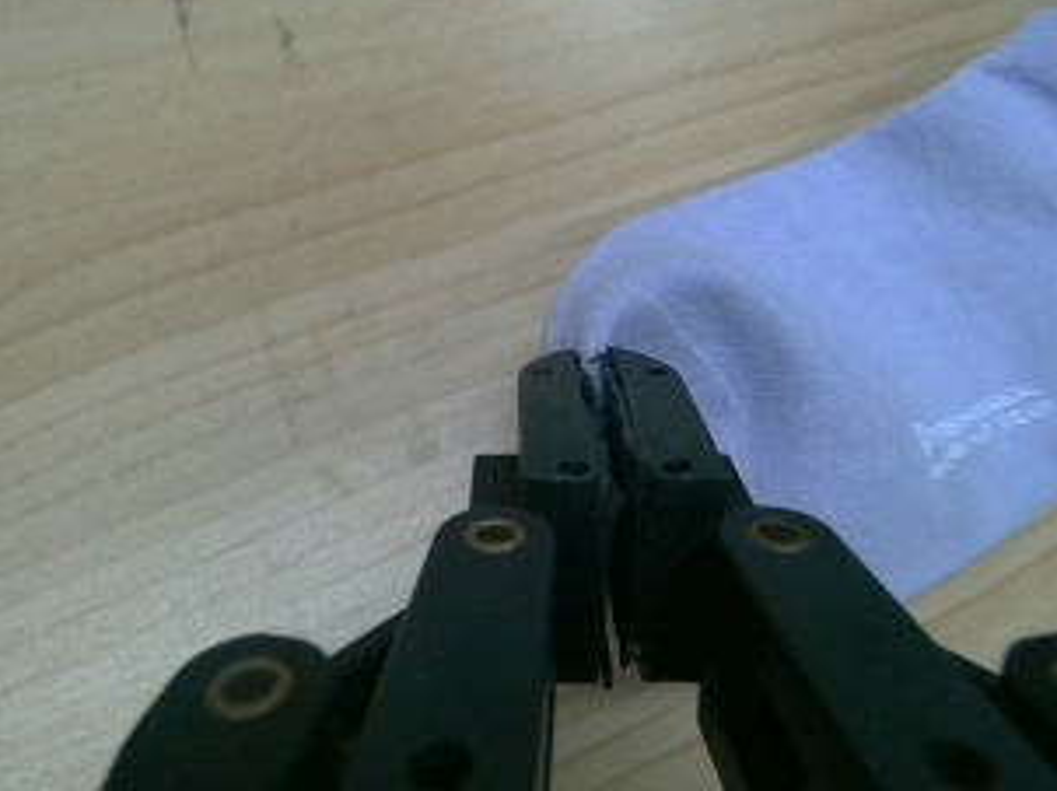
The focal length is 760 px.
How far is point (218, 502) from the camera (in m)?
0.132
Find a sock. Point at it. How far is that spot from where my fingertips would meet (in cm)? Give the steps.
Where the fingertips would meet: at (579, 421), depth ≈ 11.4 cm
Sock: at (943, 309), depth ≈ 14.9 cm
Forward = object depth - fingertip depth = 14.9 - 11.4 = 3.5 cm
Right of the fingertips ≈ 7.5 cm
Down from the fingertips ≈ -2.0 cm
Distance = √(forward² + right² + down²) = √(3.5² + 7.5² + (-2.0)²) = 8.5 cm
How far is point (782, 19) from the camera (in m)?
0.190
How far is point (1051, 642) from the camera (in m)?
0.059
